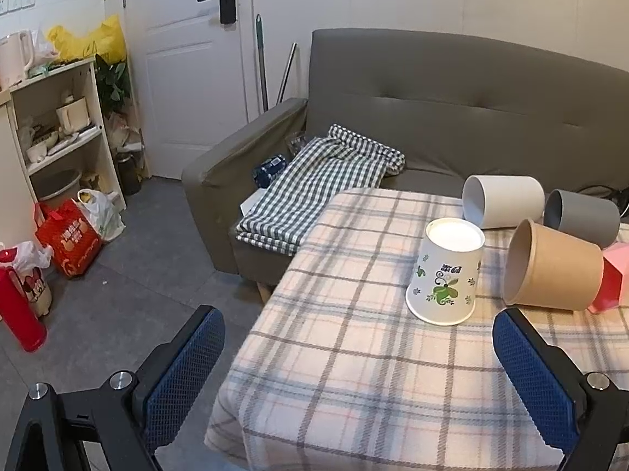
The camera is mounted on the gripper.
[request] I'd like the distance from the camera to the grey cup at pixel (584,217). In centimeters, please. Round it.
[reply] Approximately 37 cm.
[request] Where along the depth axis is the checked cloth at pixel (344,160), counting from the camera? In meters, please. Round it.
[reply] About 0.97 m.
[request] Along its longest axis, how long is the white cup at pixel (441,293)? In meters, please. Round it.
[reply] I'd put the white cup at pixel (441,293) at 0.10 m.
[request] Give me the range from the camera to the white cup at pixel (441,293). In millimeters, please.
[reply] 287 mm.
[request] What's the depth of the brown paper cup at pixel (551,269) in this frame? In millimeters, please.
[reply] It's about 270 mm away.
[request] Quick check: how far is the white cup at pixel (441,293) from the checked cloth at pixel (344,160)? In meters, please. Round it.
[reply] Approximately 0.73 m.
